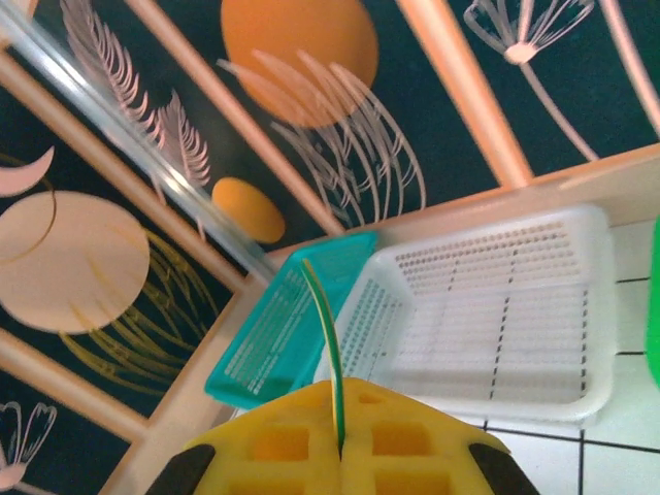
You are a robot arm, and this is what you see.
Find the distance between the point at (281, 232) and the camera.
0.877 m

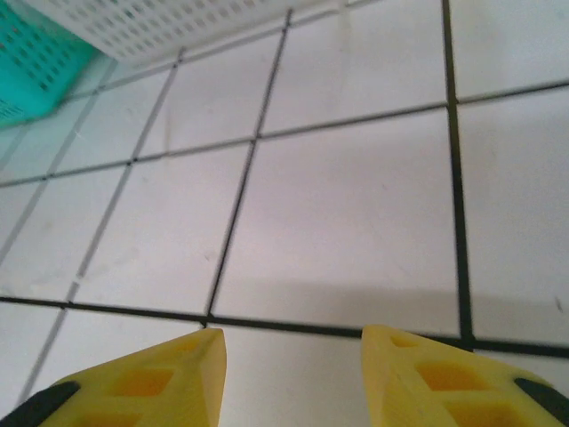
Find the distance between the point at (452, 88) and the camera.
0.156 m

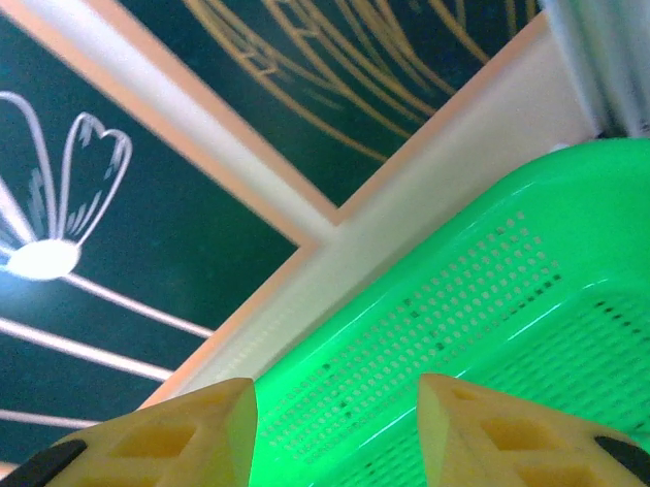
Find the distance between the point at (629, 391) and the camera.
0.225 m

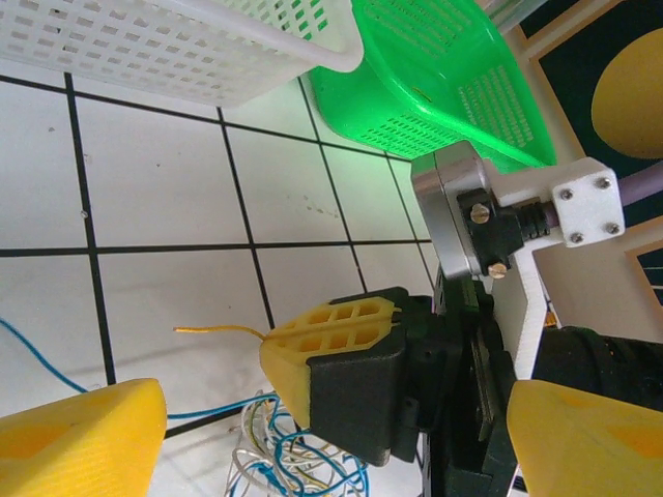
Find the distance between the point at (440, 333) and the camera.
0.152 m

